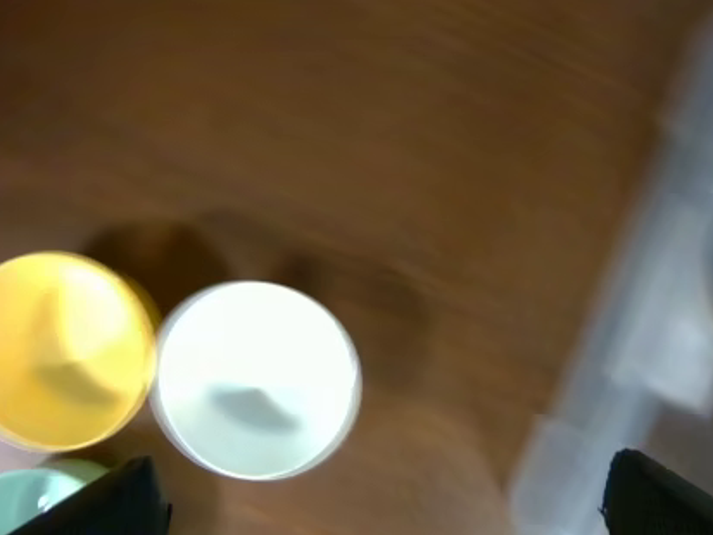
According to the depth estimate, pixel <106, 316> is 38.6 cm from the camera.
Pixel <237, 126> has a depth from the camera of 37.5 cm.
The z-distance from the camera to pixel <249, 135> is 37.5 cm.
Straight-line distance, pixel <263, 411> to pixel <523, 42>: 29.6 cm.
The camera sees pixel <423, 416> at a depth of 37.3 cm.
